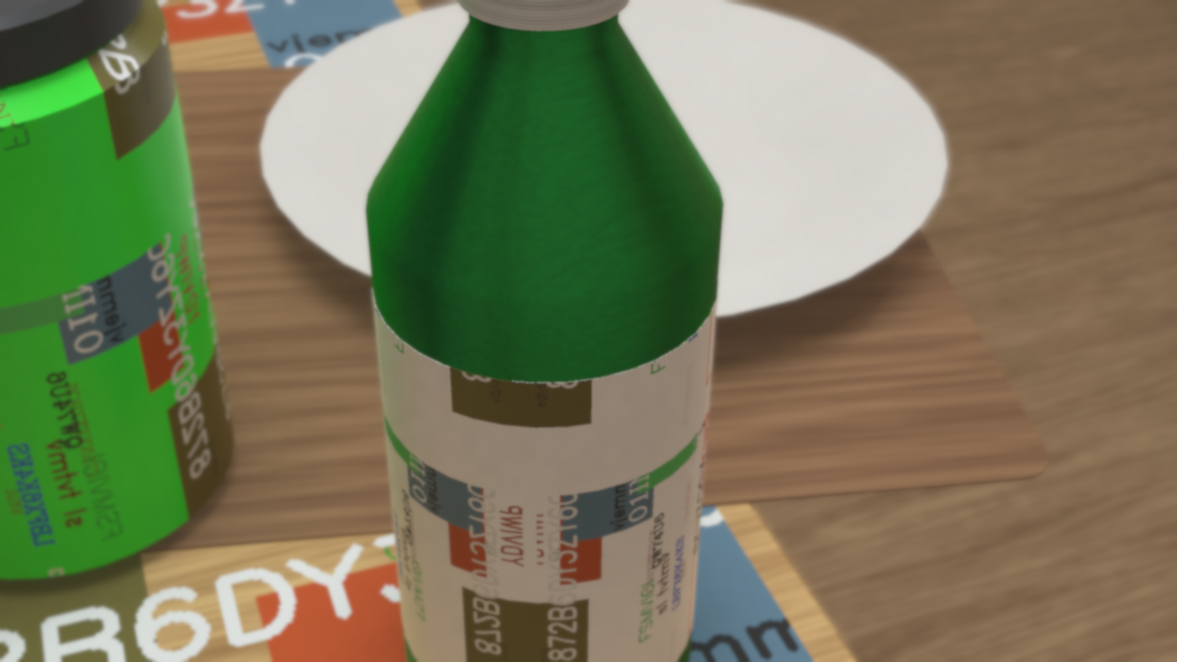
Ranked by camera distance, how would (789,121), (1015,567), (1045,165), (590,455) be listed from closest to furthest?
(590,455), (789,121), (1015,567), (1045,165)

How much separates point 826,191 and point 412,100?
0.516ft

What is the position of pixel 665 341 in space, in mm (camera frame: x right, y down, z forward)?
(14, 2, 270)

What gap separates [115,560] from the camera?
0.370 m

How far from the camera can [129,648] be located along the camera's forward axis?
35.2 cm

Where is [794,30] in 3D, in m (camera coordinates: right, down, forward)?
(0.079, -0.115, 0.576)

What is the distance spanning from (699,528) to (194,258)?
0.448ft

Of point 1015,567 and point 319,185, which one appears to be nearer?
point 319,185

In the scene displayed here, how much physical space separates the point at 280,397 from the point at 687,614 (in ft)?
0.505

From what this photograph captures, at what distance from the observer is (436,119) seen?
260 millimetres

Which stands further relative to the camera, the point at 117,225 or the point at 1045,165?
the point at 1045,165

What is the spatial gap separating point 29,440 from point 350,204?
0.170 m

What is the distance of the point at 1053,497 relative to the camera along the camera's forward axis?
1.386 metres

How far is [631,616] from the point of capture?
307mm

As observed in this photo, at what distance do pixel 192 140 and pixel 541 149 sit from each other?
32.8 cm

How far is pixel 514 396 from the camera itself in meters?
0.267

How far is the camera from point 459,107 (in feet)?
0.840

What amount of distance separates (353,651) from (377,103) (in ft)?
0.819

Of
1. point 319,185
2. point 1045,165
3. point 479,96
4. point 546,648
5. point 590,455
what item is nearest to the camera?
point 479,96

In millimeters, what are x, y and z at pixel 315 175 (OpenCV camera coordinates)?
(-90, -51, 495)

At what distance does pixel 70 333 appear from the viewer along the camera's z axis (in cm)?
32.7

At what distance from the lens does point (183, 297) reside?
353 mm
